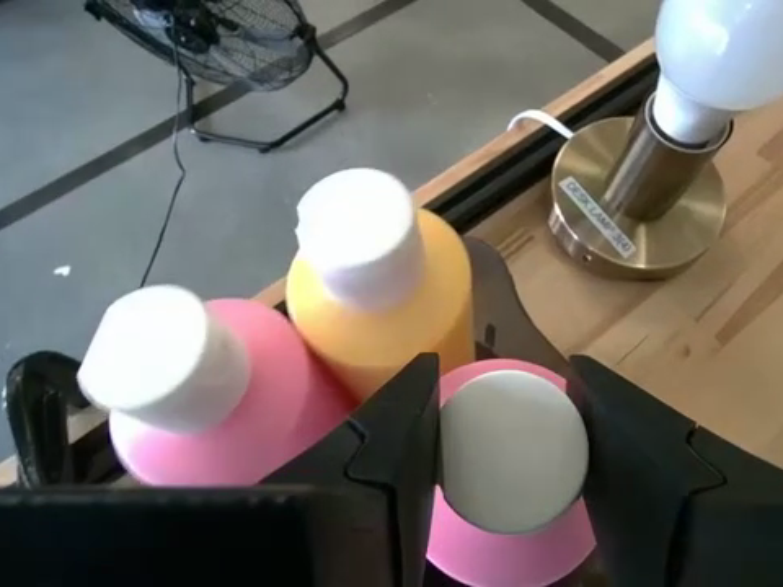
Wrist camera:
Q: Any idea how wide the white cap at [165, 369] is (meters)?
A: 0.032
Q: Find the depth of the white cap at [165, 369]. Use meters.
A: 0.100
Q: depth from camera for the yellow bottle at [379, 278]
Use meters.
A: 0.115
